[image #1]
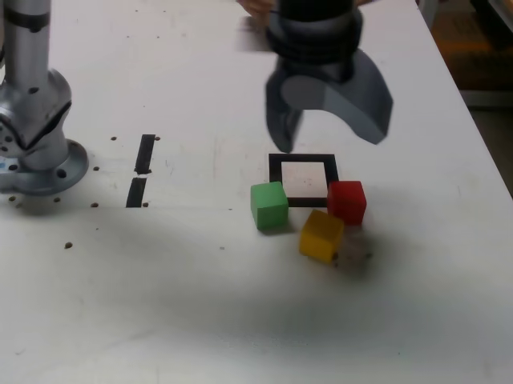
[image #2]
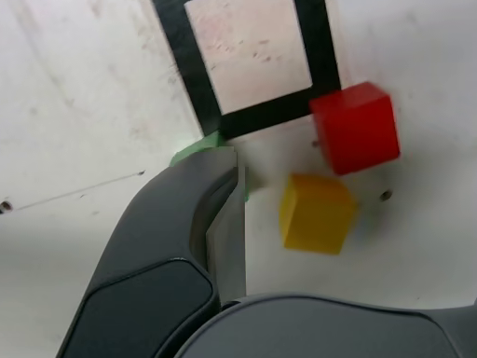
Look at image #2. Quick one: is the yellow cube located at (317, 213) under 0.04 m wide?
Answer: no
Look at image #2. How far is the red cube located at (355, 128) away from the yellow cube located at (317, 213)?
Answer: 0.059 m
